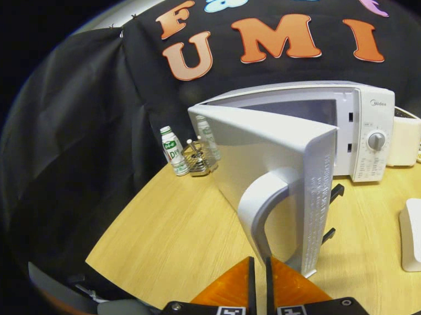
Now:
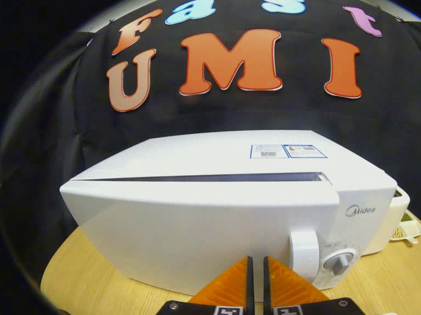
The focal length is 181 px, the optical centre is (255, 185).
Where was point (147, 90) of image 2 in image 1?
[210, 61]
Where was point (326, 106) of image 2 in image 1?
[358, 68]
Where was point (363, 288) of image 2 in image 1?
[400, 187]
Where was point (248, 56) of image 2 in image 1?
[290, 34]
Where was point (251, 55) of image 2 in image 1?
[293, 33]
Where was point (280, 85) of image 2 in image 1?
[319, 53]
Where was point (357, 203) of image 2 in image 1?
[374, 102]
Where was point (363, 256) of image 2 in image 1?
[398, 169]
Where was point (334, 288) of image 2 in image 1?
[380, 184]
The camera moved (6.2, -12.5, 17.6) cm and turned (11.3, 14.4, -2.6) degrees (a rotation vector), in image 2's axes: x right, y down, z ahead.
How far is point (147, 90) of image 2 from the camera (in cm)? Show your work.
In image 1: (210, 61)
Lens distortion: too large to triangulate
Depth by eye ≈ 50.5 cm
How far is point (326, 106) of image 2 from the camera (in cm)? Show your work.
In image 1: (358, 68)
Lens distortion: too large to triangulate
Depth by eye ≈ 52.7 cm
